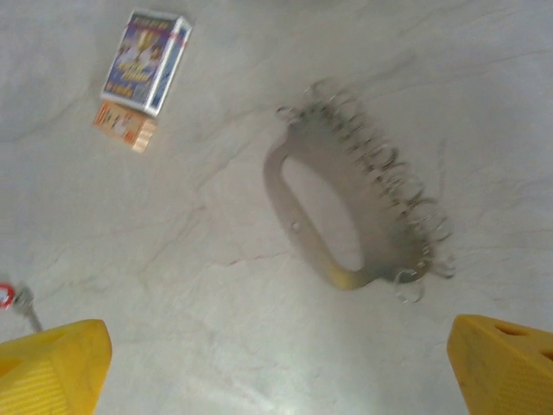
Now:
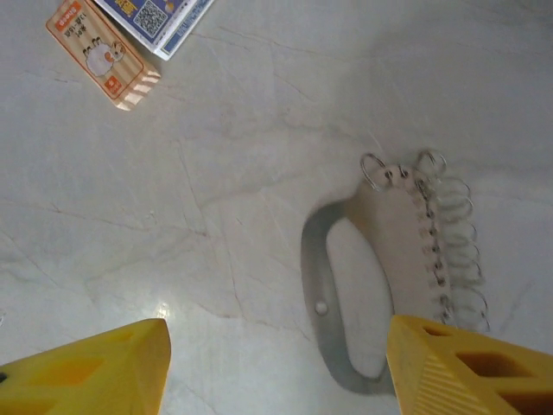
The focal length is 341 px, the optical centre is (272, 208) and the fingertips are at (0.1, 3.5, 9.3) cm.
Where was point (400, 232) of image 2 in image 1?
[326, 147]
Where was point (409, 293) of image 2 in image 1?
[352, 187]
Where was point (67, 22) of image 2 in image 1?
[102, 116]
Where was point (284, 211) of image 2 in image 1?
[248, 170]
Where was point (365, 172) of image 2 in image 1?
[286, 120]
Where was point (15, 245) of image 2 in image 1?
[93, 266]
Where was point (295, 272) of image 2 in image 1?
[269, 208]
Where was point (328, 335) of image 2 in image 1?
[309, 246]
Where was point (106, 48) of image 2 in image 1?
[122, 119]
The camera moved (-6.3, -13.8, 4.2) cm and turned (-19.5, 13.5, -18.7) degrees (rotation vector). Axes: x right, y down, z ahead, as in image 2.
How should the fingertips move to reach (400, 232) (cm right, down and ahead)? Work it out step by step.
Same point in image 1: (326, 147)
Lens distortion: small
Without the rotation = (326, 147) rotated by (19.5, -13.5, 18.7) degrees = (286, 28)
Shift in y = 28 − 232 = -204 px
Pixels from centre = 28 − 208 = -180 px
Depth = (focal length × move down − pixels from centre × move ahead) / shift = (341 × (-13.8) − (-180) × 4.2) / (-204) = (-4705.8 − (-756)) / (-204) = -3949.8 / (-204) = 19.4 cm
Right of the camera = (x − centre x) × depth / focal length = (400 − 272) × 19.4 / 341 = 7.3 cm
Down from the camera = (y − centre y) × depth / focal length = (232 − 208) × 19.4 / 341 = 1.4 cm
From the fingertips = (right, down, depth) − fingertips = (7.3, 1.4, 19.4) − (0.1, 3.5, 9.3) = (7.2, -2.1, 10.1) cm
Would the fingertips close on that exact spot? no
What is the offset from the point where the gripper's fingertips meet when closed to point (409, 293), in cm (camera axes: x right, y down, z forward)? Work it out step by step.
Same point in image 1: (352, 187)
Lens distortion: small
Without the rotation = (352, 187) rotated by (19.5, -13.5, 18.7) degrees = (296, 83)
Shift in y = 83 − 293 = -210 px
Pixels from centre = 83 − 208 = -125 px
Depth = (focal length × move down − pixels from centre × move ahead) / shift = (341 × (-13.8) − (-125) × 4.2) / (-210) = (-4705.8 − (-525)) / (-210) = -4180.8 / (-210) = 19.9 cm
Right of the camera = (x − centre x) × depth / focal length = (409 − 272) × 19.9 / 341 = 8.0 cm
Down from the camera = (y − centre y) × depth / focal length = (293 − 208) × 19.9 / 341 = 5.0 cm
From the fingertips = (right, down, depth) − fingertips = (8.0, 5.0, 19.9) − (0.1, 3.5, 9.3) = (7.9, 1.5, 10.6) cm
Would the fingertips close on that exact spot? no
